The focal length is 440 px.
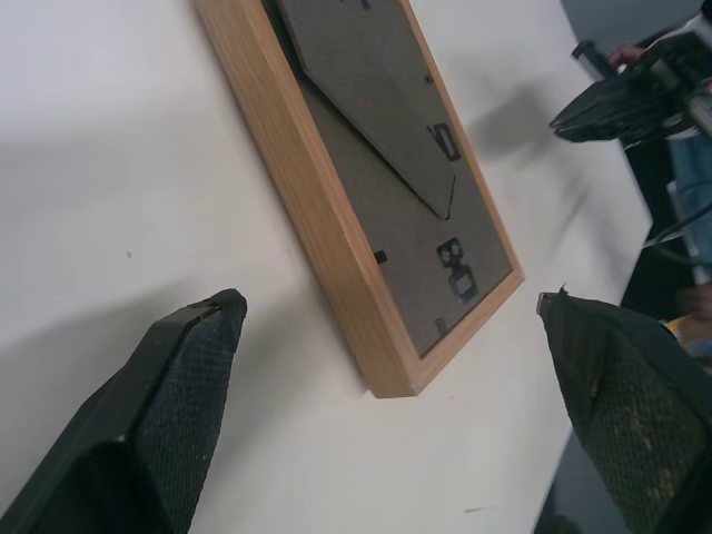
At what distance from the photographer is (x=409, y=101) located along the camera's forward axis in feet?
0.67

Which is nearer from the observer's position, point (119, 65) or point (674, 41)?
point (119, 65)

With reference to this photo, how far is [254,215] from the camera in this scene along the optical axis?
6.22 inches

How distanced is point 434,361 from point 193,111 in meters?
0.12

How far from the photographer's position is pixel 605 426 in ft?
0.25

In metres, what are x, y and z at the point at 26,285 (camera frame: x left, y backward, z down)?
(0.080, -0.105, 0.004)

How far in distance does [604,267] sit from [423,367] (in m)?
0.34

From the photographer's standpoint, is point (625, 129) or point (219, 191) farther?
point (625, 129)

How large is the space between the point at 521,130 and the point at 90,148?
32.0 centimetres

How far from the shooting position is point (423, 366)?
0.16m

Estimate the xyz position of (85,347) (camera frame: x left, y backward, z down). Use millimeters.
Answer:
(68, -111, 20)

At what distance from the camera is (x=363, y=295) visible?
14.9 cm

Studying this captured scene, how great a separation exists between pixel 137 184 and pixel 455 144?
0.15 metres

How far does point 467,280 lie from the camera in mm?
200

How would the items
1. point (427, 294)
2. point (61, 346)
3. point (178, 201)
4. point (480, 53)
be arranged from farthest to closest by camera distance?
point (480, 53) → point (427, 294) → point (178, 201) → point (61, 346)

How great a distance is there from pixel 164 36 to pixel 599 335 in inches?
6.28

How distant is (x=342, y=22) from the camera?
17.2 centimetres

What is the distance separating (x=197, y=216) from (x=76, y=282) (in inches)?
1.62

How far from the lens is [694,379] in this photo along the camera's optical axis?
0.204 ft

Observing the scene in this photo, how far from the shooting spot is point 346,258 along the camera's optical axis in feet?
0.49

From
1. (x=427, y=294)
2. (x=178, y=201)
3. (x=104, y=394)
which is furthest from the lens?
(x=427, y=294)

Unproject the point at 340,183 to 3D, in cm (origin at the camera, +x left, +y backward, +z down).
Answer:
(0.5, -15.4, -3.0)

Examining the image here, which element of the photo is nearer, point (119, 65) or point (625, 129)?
point (119, 65)
